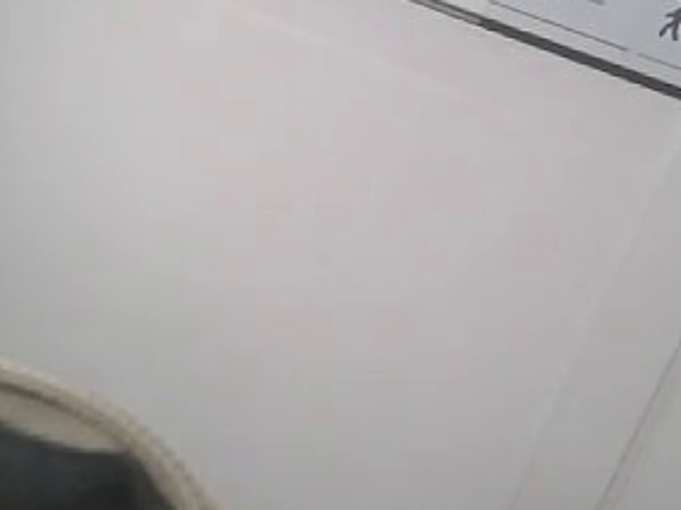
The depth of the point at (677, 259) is 30.5 inches.
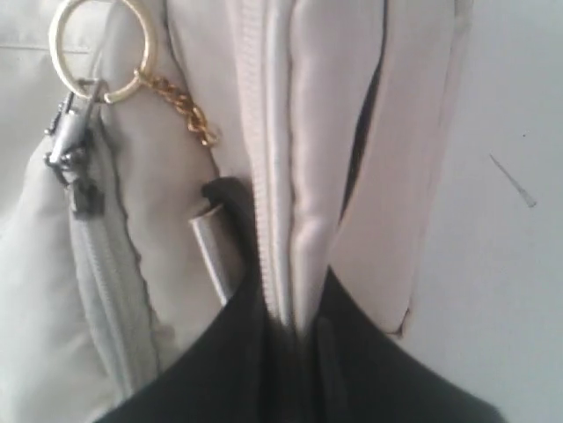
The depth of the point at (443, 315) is 10.1 inches.
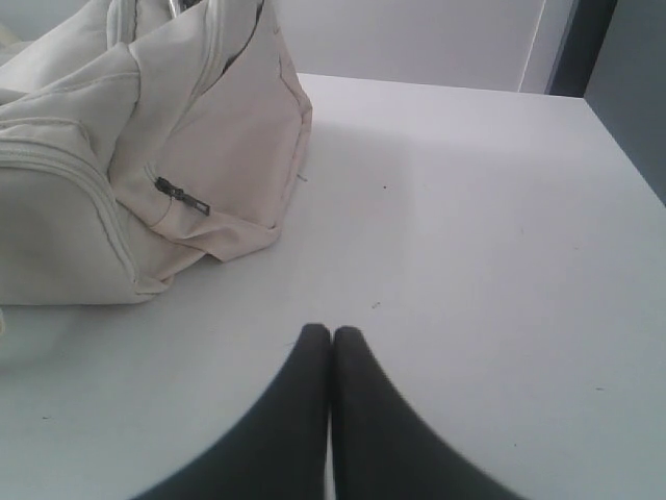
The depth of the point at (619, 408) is 11.7 inches.
